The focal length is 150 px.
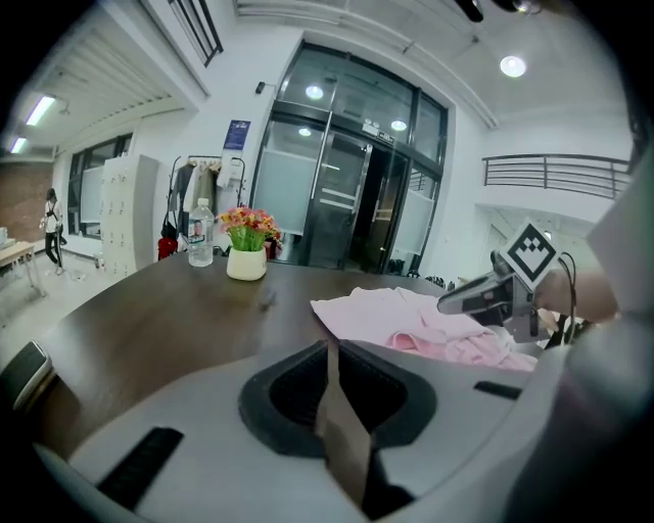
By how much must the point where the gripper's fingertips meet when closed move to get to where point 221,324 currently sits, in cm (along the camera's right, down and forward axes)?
(-18.7, 4.8, 10.6)

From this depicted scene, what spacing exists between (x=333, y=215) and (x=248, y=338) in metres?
2.492

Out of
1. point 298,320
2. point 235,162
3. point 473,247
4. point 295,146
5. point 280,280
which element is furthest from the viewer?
point 473,247

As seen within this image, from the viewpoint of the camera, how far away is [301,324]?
0.893ft

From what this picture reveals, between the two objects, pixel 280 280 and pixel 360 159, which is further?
pixel 360 159

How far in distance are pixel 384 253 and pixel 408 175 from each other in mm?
1591

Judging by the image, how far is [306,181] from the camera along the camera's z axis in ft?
7.507

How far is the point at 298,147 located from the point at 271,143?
1.467ft

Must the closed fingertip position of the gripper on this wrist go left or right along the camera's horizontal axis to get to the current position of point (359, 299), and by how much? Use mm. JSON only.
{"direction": "right", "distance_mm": 69}

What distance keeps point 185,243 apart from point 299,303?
2.075 m

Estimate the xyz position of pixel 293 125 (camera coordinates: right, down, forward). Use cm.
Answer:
(-57.7, -223.1, 197.5)

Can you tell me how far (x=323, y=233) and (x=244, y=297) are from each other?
2341 mm

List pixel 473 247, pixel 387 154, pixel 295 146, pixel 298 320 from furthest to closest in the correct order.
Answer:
pixel 473 247 > pixel 387 154 > pixel 295 146 > pixel 298 320

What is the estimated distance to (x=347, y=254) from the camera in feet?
9.141

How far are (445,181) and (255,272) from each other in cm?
388.2

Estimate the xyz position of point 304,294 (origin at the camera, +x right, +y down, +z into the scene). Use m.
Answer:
(-0.065, 0.080, 0.384)

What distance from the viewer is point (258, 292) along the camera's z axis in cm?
34.4

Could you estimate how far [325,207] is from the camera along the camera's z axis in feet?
8.054

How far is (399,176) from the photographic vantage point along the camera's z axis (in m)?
2.615

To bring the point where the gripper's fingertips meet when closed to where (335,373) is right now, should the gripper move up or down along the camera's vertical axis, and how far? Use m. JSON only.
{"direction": "down", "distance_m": 0.090}

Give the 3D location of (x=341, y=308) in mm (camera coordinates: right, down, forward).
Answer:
(27, 100, 329)

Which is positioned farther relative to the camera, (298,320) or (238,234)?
(238,234)

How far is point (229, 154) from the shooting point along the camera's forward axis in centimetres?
162.0

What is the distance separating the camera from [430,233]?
9.718ft

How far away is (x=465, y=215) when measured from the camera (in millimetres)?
2809

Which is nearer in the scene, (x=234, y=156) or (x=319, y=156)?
(x=234, y=156)

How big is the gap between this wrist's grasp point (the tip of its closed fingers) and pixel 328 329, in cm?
17.7
